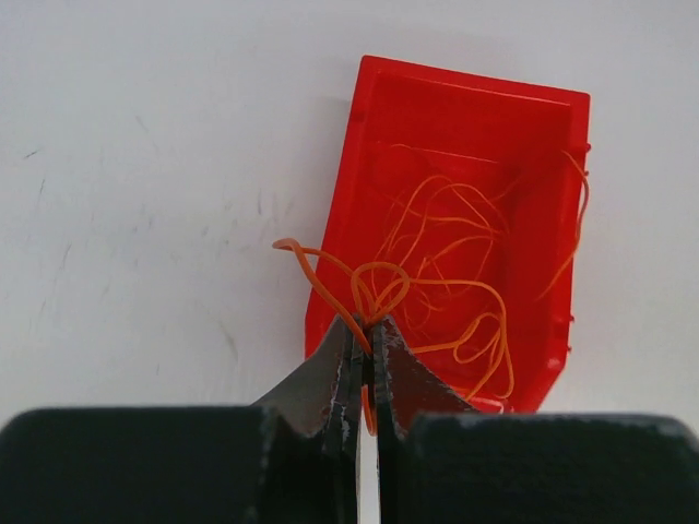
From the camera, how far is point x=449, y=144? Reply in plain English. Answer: Depth: 11.8 inches.
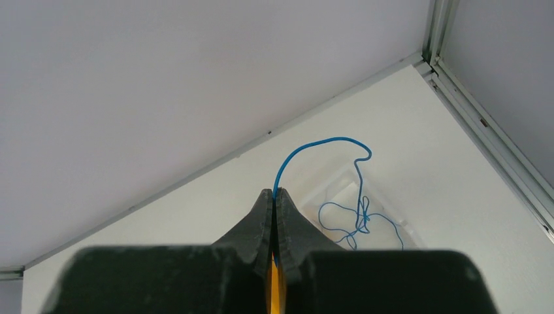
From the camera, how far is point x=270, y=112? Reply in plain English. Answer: Depth: 22.4 inches.
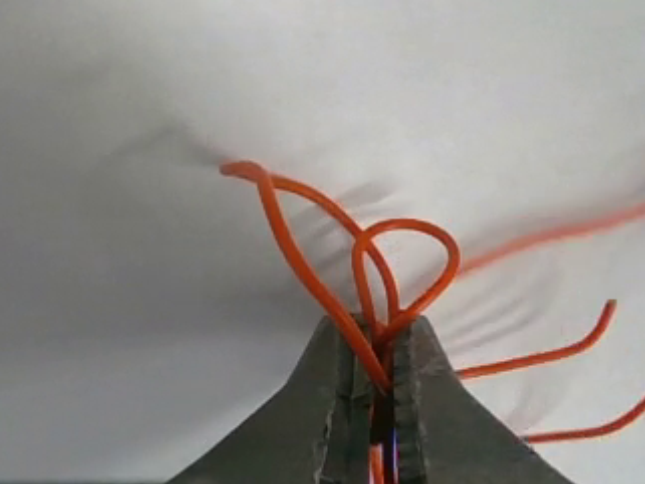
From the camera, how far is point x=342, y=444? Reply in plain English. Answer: Depth: 3.5 inches.
